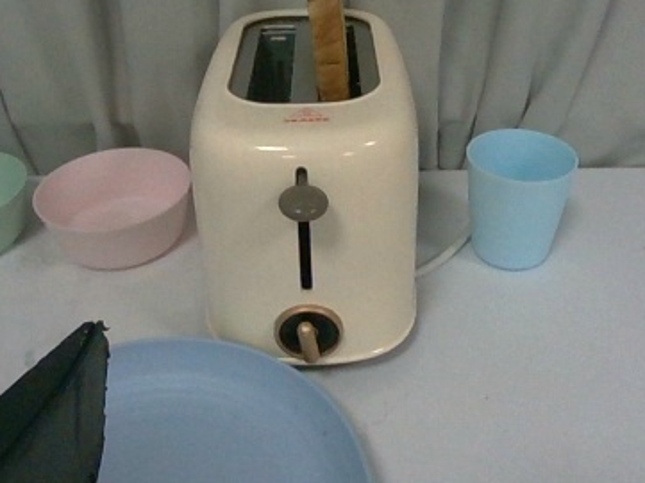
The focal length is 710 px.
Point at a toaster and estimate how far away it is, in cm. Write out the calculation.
Position in the image: (304, 183)
Edges: (193, 186), (417, 186)
Apparent span = 417 − 193 = 224 px
True span ≈ 12.2 cm
Depth = focal length × true span ÷ apparent span = 710 × 12.2 ÷ 224 = 38.7 cm
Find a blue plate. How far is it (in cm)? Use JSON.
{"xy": [236, 480], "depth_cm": 37.0}
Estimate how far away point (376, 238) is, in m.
0.39
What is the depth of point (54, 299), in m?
0.50
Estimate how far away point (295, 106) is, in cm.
38.9
